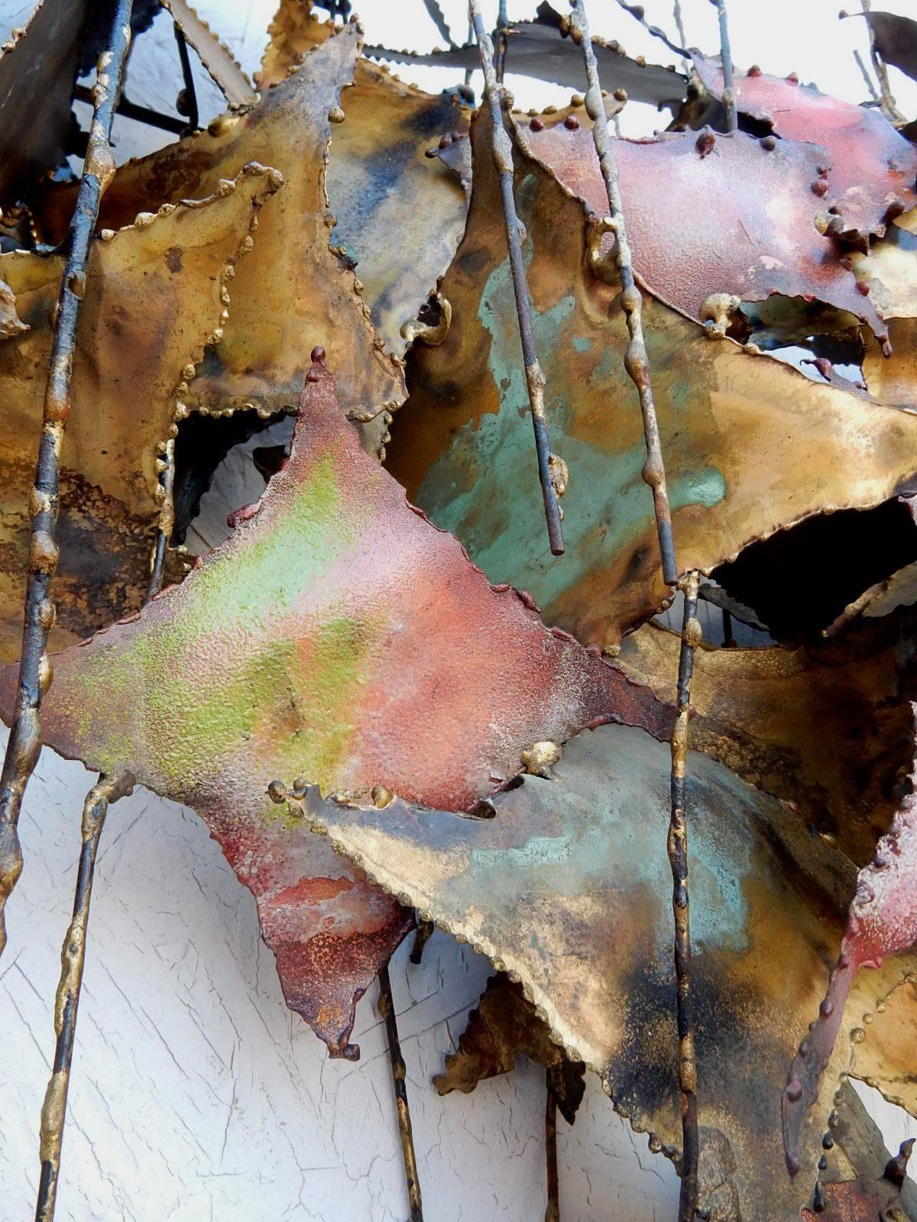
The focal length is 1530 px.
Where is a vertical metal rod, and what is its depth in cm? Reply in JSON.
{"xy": [163, 518], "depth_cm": 32.9}
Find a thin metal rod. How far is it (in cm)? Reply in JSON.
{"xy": [137, 113], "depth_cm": 41.4}
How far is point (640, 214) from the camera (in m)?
0.380
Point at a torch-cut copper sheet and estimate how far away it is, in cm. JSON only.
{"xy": [713, 214], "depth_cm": 38.6}
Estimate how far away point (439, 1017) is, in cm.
35.4
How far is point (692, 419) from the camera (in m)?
0.339
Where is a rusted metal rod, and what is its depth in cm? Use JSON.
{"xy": [187, 81], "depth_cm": 42.2}
